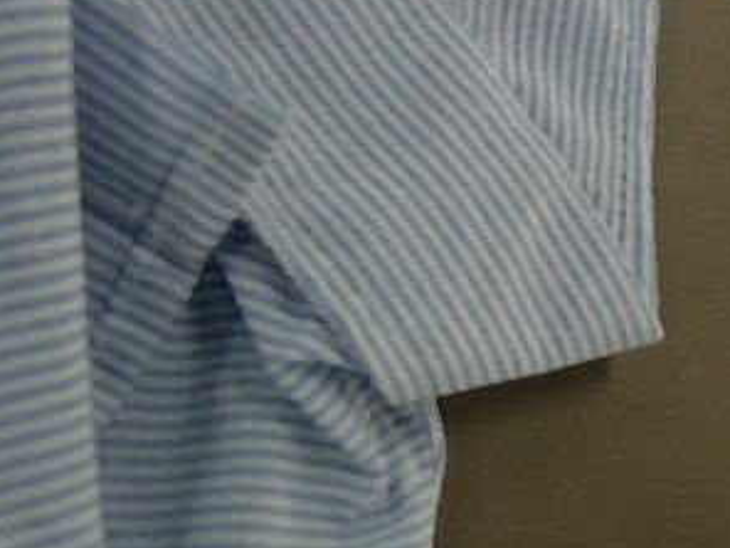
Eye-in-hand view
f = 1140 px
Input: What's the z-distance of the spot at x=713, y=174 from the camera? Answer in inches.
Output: 7.6 in, roughly.
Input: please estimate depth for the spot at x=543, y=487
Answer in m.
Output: Its depth is about 0.177 m.
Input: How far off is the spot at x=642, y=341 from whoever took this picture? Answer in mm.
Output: Close to 175 mm.
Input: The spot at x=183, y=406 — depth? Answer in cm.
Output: Estimated at 16.2 cm.
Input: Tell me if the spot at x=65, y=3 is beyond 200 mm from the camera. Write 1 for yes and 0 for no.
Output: 0
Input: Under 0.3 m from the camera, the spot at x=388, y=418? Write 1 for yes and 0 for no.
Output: 1
